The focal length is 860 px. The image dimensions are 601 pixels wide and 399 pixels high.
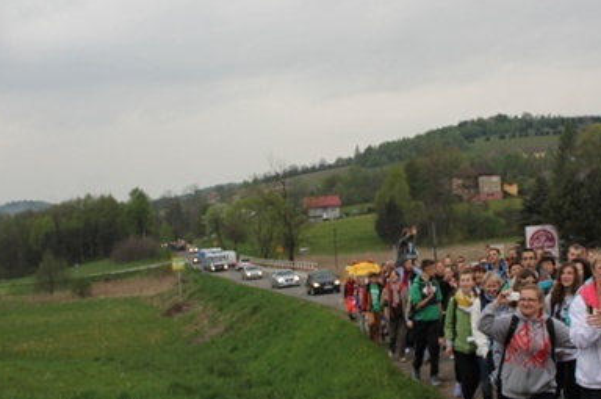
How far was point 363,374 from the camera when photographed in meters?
14.0

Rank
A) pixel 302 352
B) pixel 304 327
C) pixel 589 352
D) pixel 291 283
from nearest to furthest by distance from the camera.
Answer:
pixel 589 352 → pixel 302 352 → pixel 304 327 → pixel 291 283

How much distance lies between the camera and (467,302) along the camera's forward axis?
423 inches

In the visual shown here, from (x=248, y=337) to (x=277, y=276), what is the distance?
80.5 feet

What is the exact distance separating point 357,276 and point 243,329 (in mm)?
7091

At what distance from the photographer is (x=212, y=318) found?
38.8 meters

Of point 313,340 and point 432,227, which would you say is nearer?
point 313,340

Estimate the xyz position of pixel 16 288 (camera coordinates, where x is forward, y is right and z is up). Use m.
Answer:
(77.15, -25.51, -8.03)

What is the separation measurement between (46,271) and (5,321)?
24.1 meters

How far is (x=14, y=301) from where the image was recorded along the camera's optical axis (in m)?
70.2

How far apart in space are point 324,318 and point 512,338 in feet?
56.2

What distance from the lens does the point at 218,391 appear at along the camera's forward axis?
16965 millimetres

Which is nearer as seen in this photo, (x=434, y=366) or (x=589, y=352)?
(x=589, y=352)

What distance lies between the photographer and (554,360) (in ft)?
27.2

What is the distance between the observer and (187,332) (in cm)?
3794

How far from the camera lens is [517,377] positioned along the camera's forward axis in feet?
26.5

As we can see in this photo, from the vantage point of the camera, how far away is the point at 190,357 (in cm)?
2681

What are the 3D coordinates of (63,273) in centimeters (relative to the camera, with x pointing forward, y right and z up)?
(7642, -2107, -656)

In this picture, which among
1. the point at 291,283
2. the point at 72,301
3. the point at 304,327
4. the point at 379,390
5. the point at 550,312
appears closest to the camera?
the point at 550,312

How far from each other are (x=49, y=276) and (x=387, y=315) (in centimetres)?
6114

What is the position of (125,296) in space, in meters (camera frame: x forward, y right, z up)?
(66.66, -13.54, -7.55)

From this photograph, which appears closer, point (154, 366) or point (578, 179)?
point (154, 366)

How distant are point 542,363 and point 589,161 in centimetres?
6088
